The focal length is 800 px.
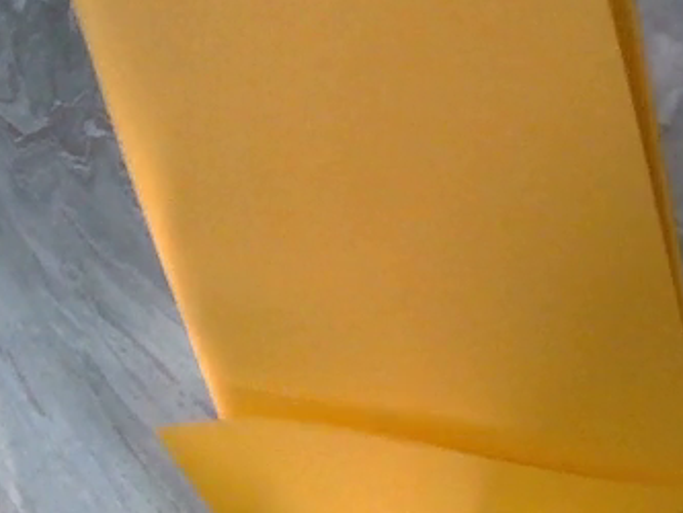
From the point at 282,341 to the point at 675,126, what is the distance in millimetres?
73

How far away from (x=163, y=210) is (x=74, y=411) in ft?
0.431

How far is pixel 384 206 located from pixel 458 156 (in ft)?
0.047

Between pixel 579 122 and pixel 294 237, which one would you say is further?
pixel 294 237

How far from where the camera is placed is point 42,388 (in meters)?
0.278

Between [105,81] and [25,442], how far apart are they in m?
0.231

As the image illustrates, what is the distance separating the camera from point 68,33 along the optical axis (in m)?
0.160

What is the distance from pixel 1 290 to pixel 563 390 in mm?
247

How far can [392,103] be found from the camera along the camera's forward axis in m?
0.083

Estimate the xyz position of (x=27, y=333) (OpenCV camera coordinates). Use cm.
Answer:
(-9.8, 2.5, 27.0)

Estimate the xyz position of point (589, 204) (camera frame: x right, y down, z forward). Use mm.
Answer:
(21, -4, 66)

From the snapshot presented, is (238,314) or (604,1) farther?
(238,314)

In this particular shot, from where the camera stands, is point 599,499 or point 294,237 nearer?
point 599,499

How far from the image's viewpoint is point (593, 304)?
0.069 m

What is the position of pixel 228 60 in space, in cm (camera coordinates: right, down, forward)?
(-1.4, -2.5, 10.8)

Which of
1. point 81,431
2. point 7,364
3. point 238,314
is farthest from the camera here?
point 7,364

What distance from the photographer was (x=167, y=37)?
0.396ft

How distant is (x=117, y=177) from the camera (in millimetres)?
162

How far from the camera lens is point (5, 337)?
30.2 centimetres

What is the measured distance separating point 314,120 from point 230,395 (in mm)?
62

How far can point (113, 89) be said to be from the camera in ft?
0.470

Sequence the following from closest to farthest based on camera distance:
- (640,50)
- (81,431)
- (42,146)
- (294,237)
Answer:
(640,50) → (294,237) → (42,146) → (81,431)

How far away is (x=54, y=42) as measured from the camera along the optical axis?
0.552ft
